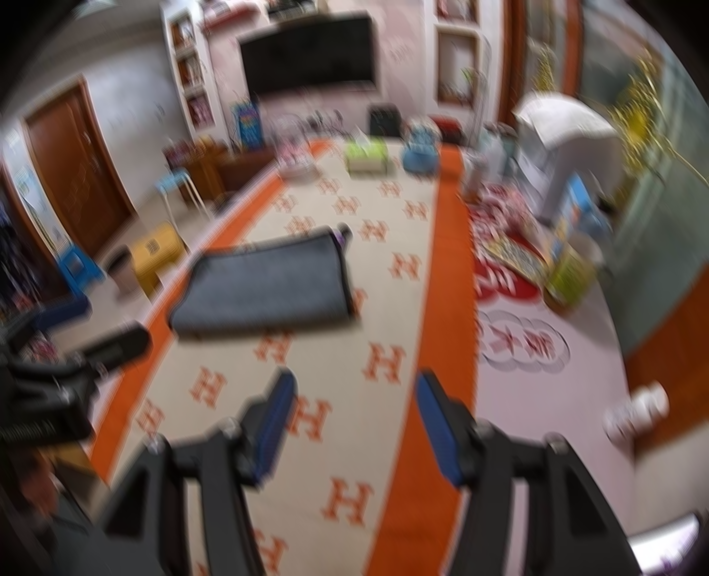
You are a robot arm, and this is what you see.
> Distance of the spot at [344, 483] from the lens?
Around 0.244 meters.
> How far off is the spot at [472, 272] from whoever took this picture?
Around 0.417 meters.
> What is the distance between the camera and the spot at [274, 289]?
Around 0.402 meters.
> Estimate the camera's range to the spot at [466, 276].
Around 0.414 meters.
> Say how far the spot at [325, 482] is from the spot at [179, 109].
Around 4.389 meters.
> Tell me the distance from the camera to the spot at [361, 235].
Around 0.490 meters.
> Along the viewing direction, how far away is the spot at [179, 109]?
Around 2.423 meters.
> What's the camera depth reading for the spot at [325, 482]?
Around 0.245 meters.
